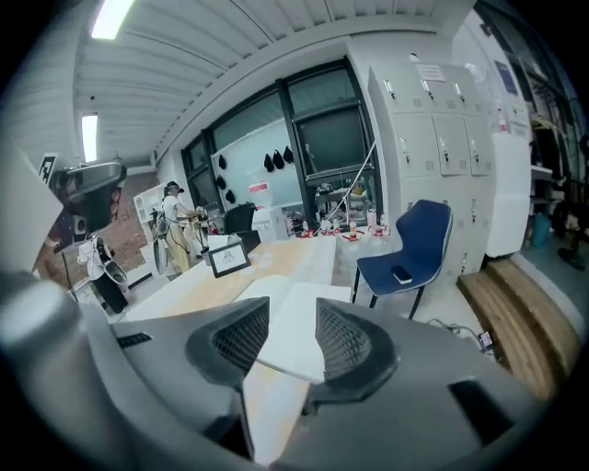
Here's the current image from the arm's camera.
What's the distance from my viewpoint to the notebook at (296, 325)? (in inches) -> approx. 9.7 inches
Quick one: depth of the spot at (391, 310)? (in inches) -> approx. 34.2 inches
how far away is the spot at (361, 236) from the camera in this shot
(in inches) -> approx. 46.9 inches
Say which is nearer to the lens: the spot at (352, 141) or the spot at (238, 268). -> the spot at (238, 268)
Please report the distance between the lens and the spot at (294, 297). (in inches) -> approx. 12.8 inches
